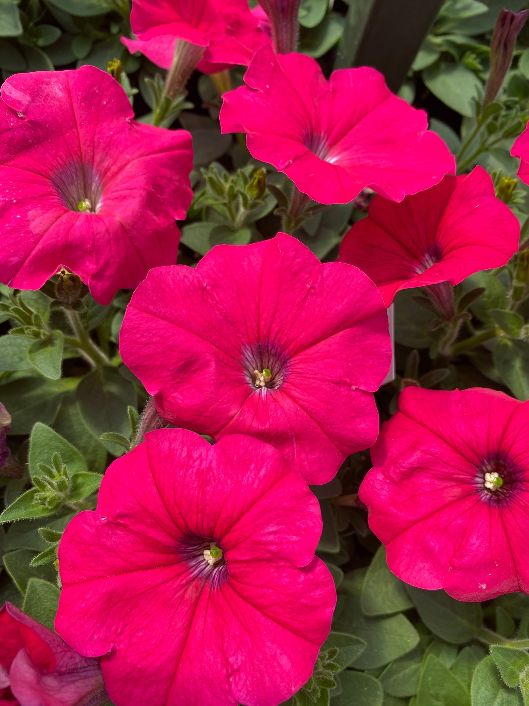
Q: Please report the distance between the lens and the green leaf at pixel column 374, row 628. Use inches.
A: 9.9 inches.
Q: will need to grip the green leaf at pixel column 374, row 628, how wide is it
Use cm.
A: 2.0 centimetres.
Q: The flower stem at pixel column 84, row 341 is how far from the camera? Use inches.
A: 10.2 inches.
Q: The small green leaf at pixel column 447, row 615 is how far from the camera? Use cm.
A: 25.2 centimetres.
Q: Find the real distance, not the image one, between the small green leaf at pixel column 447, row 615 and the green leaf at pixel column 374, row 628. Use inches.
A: 0.9 inches.
